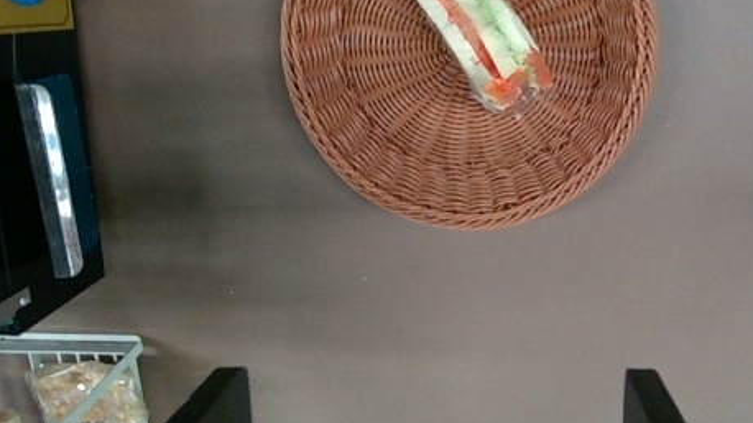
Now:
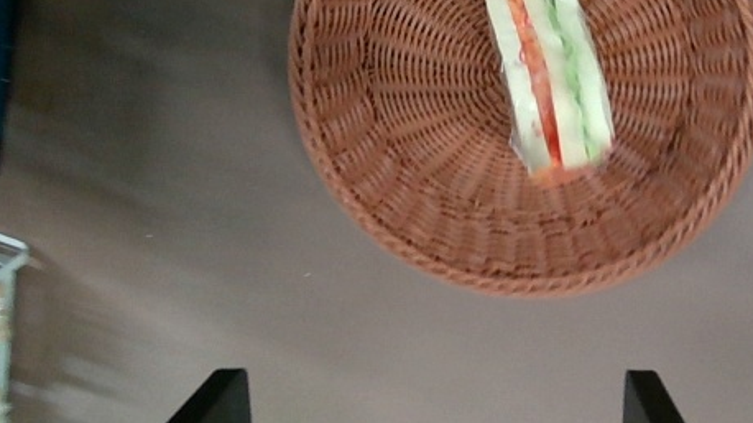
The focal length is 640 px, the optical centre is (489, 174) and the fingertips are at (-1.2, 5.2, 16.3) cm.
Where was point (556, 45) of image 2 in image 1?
[471, 1]
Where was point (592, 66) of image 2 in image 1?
[502, 6]
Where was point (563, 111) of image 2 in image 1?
[489, 41]
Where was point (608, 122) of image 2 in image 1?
[526, 38]
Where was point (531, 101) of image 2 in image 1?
[465, 44]
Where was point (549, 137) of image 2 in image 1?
[487, 63]
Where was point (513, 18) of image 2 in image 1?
out of view
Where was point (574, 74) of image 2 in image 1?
[490, 15]
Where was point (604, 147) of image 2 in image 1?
[527, 54]
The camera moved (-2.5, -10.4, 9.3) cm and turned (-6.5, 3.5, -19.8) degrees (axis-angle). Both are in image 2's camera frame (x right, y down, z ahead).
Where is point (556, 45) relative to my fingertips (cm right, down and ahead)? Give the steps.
Same point in image 1: (471, 1)
Lens distortion: small
With the camera's turn undone = (471, 1) rotated by (6.5, -3.5, 19.8) degrees = (506, -81)
Shift in y = -81 - 45 = -126 px
Pixels from centre = -81 - 174 = -255 px
Depth = (focal length * move down - pixels from centre * move ahead) / shift = (640 * (-10.4) - (-255) * 9.3) / (-126) = (-6656 - (-2371.5)) / (-126) = -4284.5 / (-126) = 34.0 cm
Right of the camera = (x - centre x) * depth / focal length = (556 - 489) * 34.0 / 640 = 3.6 cm
Down from the camera = (y - centre y) * depth / focal length = (45 - 174) * 34.0 / 640 = -6.9 cm
Offset = (right, down, depth) - fingertips = (3.6, -6.9, 34.0) - (-1.2, 5.2, 16.3) = (4.8, -12.1, 17.7) cm
If I closed now, would that point be between the fingertips? no
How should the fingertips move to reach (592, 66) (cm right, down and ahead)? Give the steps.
Same point in image 1: (502, 6)
Lens distortion: small
With the camera's turn undone = (502, 6) rotated by (6.5, -3.5, 19.8) degrees = (534, -64)
Shift in y = -64 - 66 = -130 px
Pixels from centre = -64 - 174 = -238 px
Depth = (focal length * move down - pixels from centre * move ahead) / shift = (640 * (-10.4) - (-238) * 9.3) / (-130) = (-6656 - (-2213.4)) / (-130) = -4442.6 / (-130) = 34.2 cm
Right of the camera = (x - centre x) * depth / focal length = (592 - 489) * 34.2 / 640 = 5.5 cm
Down from the camera = (y - centre y) * depth / focal length = (66 - 174) * 34.2 / 640 = -5.8 cm
Offset = (right, down, depth) - fingertips = (5.5, -5.8, 34.2) - (-1.2, 5.2, 16.3) = (6.7, -11.0, 17.9) cm
If I closed now, would that point be between the fingertips? no
